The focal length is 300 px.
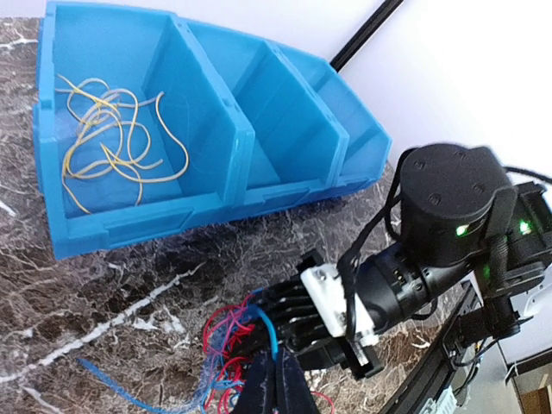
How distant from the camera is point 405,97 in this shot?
705mm

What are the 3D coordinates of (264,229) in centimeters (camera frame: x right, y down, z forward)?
(-0.5, 2.5, 34.1)

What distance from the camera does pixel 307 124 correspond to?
35.7cm

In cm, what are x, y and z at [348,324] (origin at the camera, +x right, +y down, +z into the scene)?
(4.6, 6.8, 15.9)

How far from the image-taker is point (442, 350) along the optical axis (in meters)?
0.399

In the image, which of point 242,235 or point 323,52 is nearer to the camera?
point 242,235

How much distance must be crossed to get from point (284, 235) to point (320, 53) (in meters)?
0.661

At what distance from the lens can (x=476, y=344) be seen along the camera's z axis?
0.457 meters

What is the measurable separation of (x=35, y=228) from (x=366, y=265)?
10.69 inches

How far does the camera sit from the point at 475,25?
516mm

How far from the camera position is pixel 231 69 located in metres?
0.401

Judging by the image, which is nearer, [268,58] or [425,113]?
[268,58]

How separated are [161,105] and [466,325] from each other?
0.604 meters

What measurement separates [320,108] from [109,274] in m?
0.291

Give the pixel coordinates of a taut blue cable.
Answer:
(271,332)

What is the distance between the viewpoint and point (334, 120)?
0.347 metres

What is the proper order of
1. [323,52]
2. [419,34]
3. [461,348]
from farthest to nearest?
1. [323,52]
2. [419,34]
3. [461,348]

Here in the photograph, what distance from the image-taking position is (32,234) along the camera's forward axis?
193 mm
